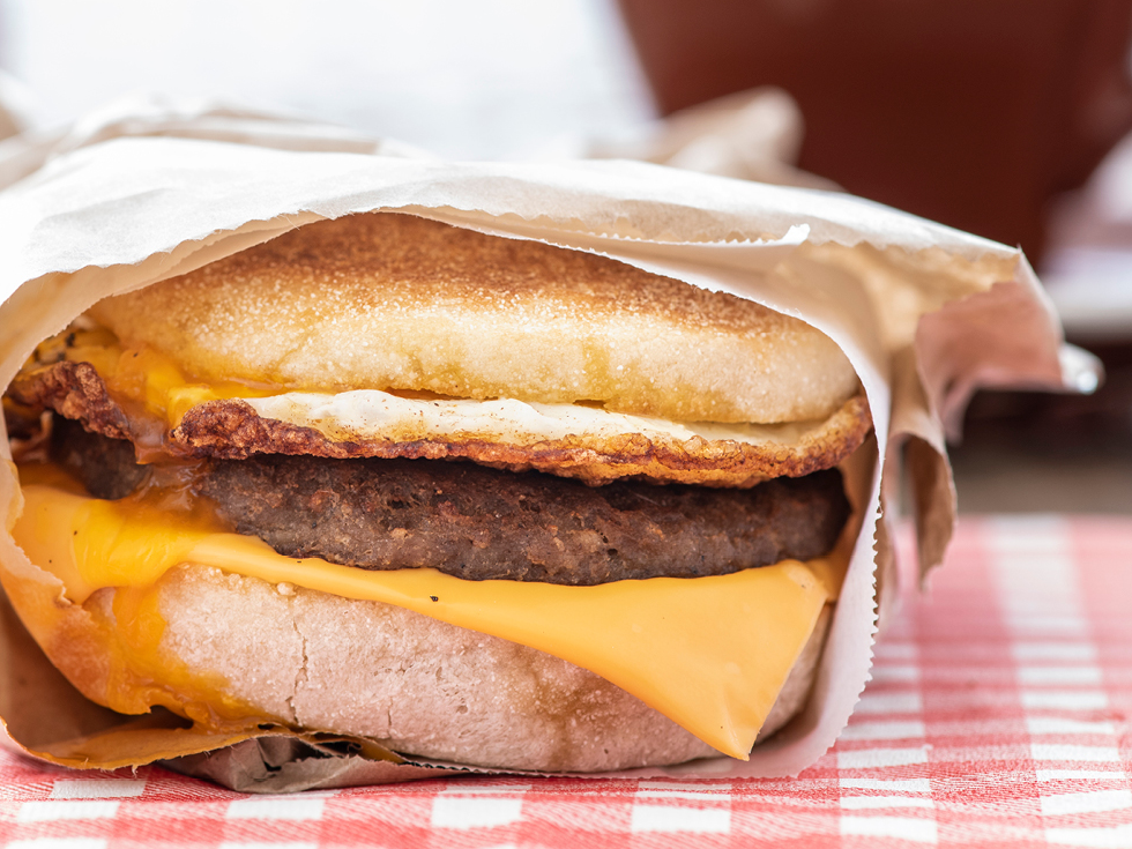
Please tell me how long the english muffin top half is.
around 8.7 cm
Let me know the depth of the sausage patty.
around 33.1 cm
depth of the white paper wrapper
around 33.4 cm
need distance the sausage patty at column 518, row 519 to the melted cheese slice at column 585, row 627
around 1.5 cm
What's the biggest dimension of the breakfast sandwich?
around 9.6 cm
